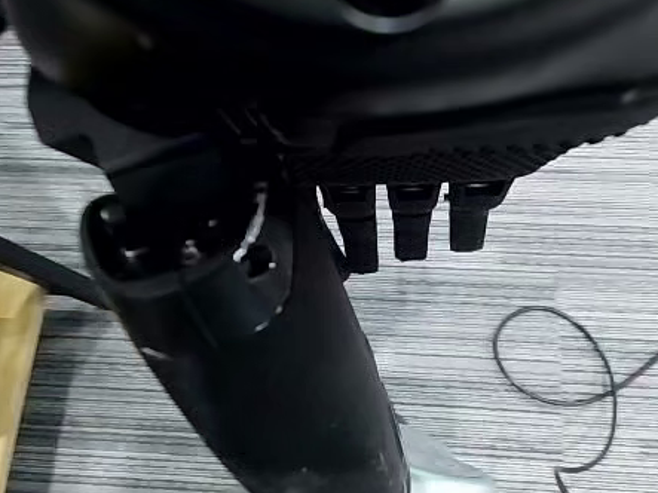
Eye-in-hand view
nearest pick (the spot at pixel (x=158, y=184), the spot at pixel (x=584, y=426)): The spot at pixel (x=158, y=184).
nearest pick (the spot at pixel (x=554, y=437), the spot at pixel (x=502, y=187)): The spot at pixel (x=502, y=187).
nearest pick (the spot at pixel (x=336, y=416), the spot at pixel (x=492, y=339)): The spot at pixel (x=336, y=416).
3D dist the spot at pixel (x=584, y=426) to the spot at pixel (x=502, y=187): 47.0 cm.
